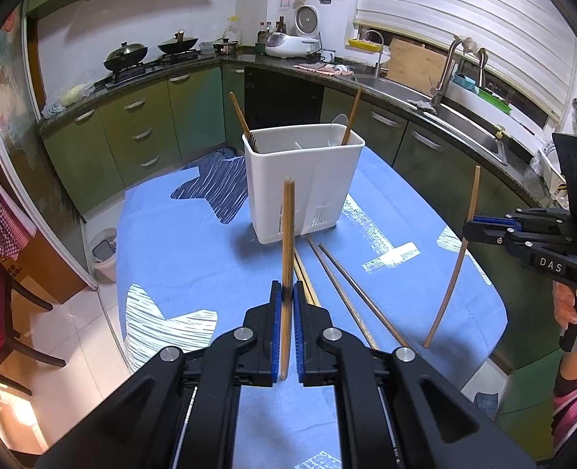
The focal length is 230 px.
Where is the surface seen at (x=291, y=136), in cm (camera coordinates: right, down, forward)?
(0.4, -12.7, 28.7)

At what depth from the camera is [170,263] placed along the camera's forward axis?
318mm

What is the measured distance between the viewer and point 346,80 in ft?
2.694

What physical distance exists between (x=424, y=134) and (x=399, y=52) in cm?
72.7

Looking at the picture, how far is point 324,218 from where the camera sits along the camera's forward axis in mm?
355

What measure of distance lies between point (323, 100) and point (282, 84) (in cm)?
27.7

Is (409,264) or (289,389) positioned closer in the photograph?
(289,389)

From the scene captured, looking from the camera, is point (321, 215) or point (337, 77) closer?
point (321, 215)

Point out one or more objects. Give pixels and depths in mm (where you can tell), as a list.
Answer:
- blue tablecloth [181, 248]: 336 mm
- small bin [104, 248]: 940 mm
- wooden chopstick [288, 229]
- dark counter [197, 65]: 1135 mm
- white utensil holder [302, 180]: 274 mm
- sink [465, 125]: 726 mm

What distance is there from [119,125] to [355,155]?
1.454 m

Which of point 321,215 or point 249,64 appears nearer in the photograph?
point 321,215

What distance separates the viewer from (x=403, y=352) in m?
0.066

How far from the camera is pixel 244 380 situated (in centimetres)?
6.6

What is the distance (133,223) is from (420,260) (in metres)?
0.513

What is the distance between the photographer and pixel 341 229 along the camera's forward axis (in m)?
0.385

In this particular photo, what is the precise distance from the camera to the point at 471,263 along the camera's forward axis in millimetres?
354

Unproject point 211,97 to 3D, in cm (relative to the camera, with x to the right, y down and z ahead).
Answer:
(-54.1, -96.2, 138.7)

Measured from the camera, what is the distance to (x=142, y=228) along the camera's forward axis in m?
0.356
